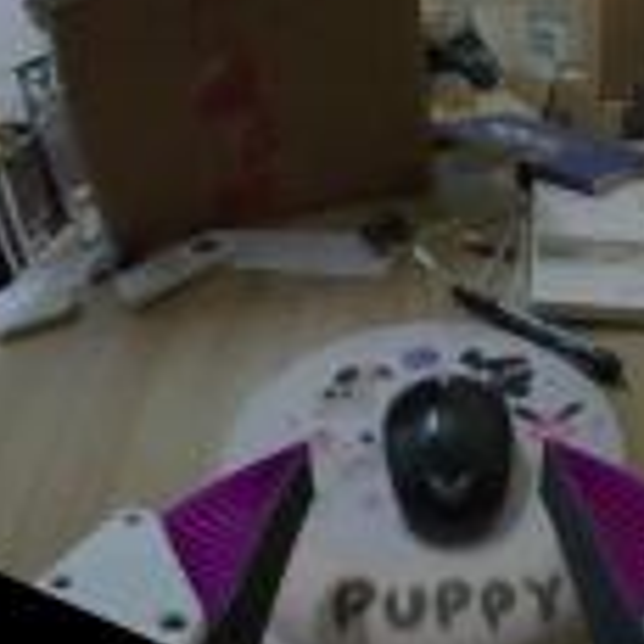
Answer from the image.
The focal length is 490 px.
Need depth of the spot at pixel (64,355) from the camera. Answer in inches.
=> Roughly 16.8 inches.
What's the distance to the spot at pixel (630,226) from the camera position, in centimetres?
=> Roughly 38.4 centimetres from the viewpoint.
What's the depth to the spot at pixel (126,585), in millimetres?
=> I'd say 82 millimetres.
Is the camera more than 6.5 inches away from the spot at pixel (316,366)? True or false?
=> true
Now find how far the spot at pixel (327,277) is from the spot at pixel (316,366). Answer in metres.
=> ~0.124 metres
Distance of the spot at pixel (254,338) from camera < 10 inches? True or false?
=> false
